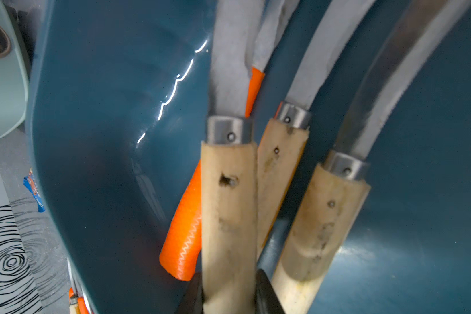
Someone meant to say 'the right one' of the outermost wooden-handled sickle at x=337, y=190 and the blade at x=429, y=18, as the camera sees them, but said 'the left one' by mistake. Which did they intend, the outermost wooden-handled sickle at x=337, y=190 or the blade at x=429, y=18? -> the blade
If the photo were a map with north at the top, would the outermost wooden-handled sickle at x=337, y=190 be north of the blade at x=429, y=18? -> no
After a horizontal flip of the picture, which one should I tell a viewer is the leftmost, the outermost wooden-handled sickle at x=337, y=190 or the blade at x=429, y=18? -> the blade
